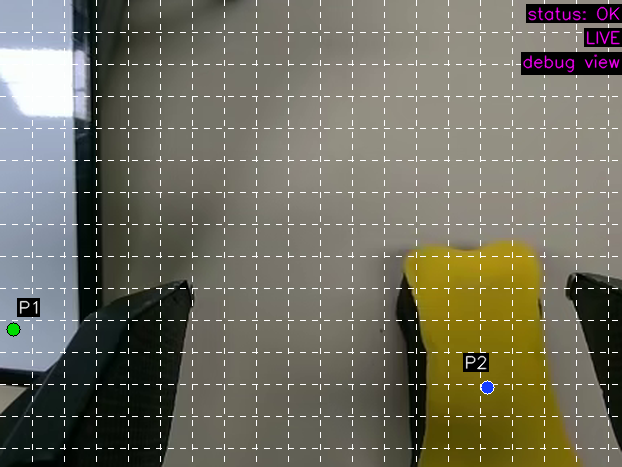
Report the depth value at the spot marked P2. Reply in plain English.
In this image, the depth of the spot marked P2 is roughly 14.1 centimeters.

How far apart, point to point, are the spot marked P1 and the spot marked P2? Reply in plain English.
In the real scene, the spot marked P1 and the spot marked P2 are separated by 12.2 centimeters, point to point.

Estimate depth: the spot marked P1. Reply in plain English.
The depth of the spot marked P1 is 14.8 centimeters.

